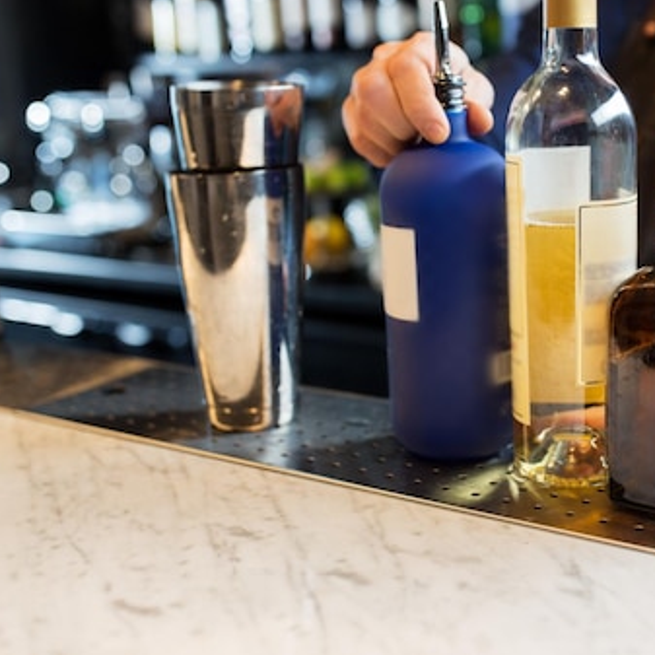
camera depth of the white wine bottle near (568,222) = 926 mm
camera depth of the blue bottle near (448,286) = 964 mm
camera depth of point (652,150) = 1434 mm
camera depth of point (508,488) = 959 mm
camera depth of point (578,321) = 926 mm
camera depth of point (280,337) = 1083 mm
